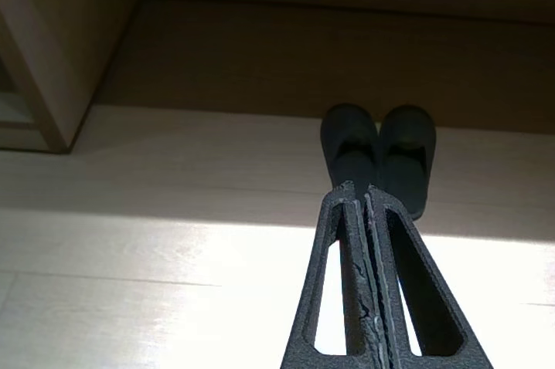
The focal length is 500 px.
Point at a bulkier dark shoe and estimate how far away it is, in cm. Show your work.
Position in the image: (408, 137)
Edge pixels: (377, 157), (431, 165)
Size in pixels = sqrt((431 - 377)^2 + (165 - 157)^2) = 55 px
Physical size ≈ 10.2 cm
Depth = focal length * physical size / size in pixels = 500 * 10.2 / 55 = 92.7 cm
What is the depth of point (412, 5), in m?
1.201
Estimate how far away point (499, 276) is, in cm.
82.1
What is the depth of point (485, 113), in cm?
104.1
